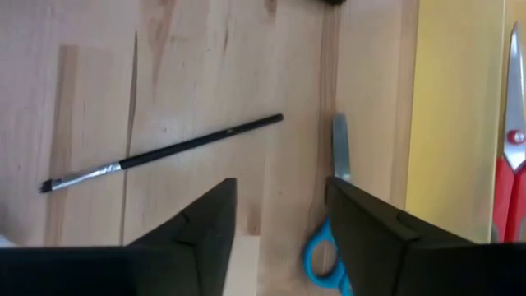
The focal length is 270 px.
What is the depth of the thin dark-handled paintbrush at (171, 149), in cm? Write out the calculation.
True size ~ 15.3 cm
Opposite edges: (40, 188), (283, 118)
Size in the image = sqrt((283 - 40)**2 + (188 - 118)**2) = 253 px
Depth = focal length * true size / size in the image = 270 * 15.3 / 253 = 16.3 cm
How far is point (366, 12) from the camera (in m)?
0.183
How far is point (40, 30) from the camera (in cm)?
15.9
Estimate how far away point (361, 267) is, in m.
0.083
